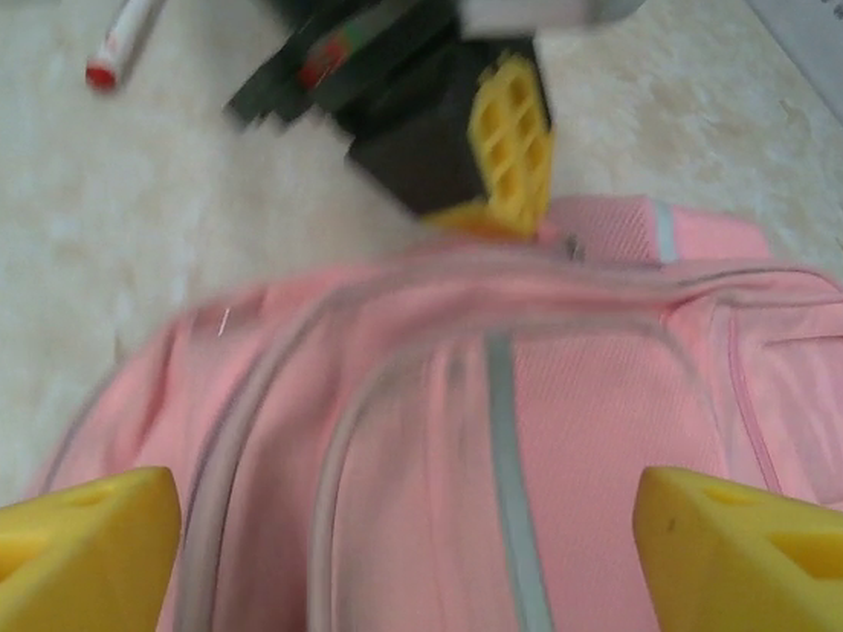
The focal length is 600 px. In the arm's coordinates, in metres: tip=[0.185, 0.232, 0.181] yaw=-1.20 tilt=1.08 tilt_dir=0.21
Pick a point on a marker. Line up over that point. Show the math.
Marker: pixel (132, 14)
Where the gripper would land: (279, 607)
Gap right in the picture ≈ -0.121 m
Gap up in the picture ≈ 0.296 m
Picture right, in the arm's axes = (cos(yaw), sin(yaw)) = (cos(-1.20), sin(-1.20)) = (0.362, -0.932)
Picture up, in the arm's axes = (-sin(yaw), cos(yaw)) = (0.932, 0.362)
Move = gap right · picture right + gap up · picture up = -0.121 · (0.362, -0.932) + 0.296 · (0.932, 0.362) = (0.232, 0.220) m
Target = tip + move = (0.185, 0.232) + (0.232, 0.220) = (0.417, 0.452) m
Length of the move = √(0.232² + 0.220²) = 0.320 m
Lined up already (within 0.02 m)? 0.320 ≥ 0.02, so no
